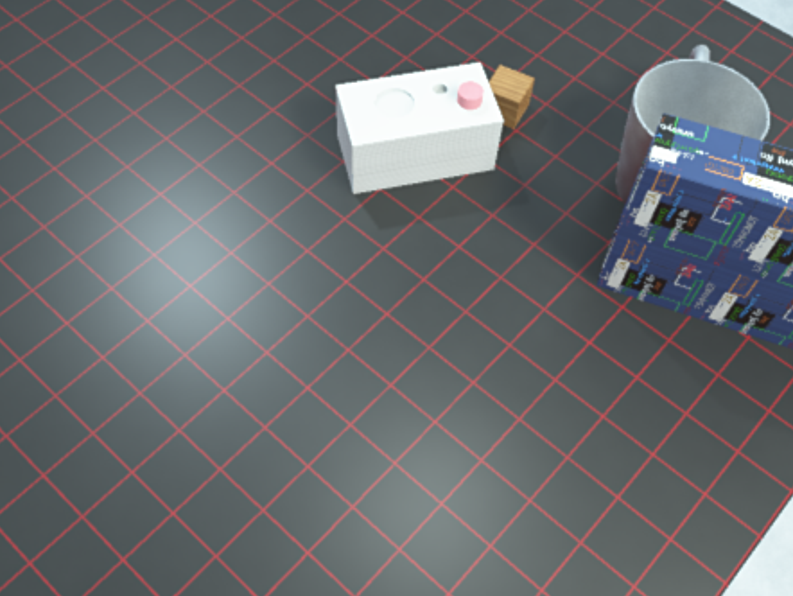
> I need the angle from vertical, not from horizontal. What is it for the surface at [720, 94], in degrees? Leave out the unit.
4
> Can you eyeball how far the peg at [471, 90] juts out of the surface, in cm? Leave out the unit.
1
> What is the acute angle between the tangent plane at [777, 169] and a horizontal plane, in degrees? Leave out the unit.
0
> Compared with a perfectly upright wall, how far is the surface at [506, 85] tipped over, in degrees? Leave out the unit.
89
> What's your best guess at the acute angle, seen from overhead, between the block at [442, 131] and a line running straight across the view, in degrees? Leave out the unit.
14
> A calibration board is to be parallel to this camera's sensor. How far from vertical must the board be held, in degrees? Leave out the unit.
58
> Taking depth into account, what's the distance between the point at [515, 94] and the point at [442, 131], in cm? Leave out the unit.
8
